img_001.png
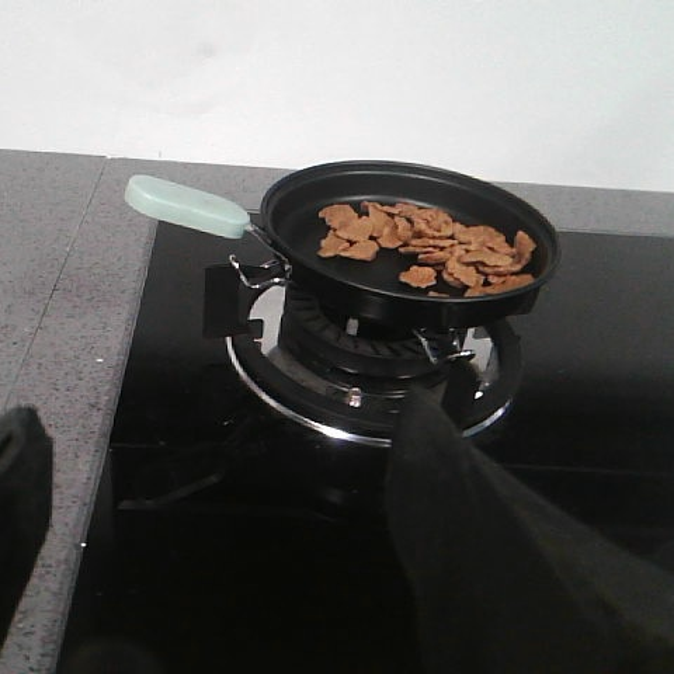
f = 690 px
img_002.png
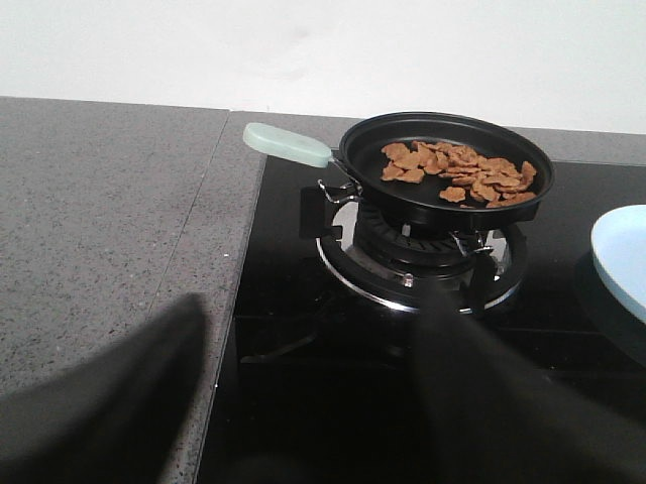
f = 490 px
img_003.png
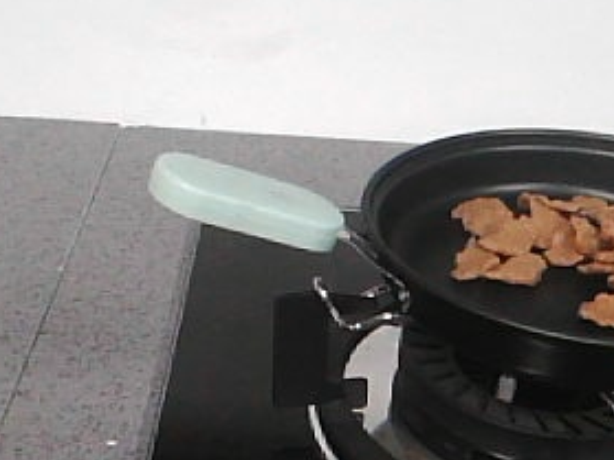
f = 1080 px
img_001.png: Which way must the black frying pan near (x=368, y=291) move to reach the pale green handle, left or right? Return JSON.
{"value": "left"}
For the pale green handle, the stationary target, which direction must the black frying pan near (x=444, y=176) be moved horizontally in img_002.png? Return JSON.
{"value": "left"}
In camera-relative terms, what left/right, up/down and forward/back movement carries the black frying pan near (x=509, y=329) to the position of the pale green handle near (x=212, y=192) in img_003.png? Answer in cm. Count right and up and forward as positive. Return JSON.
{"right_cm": -9.1, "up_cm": 4.2, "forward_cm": -0.1}
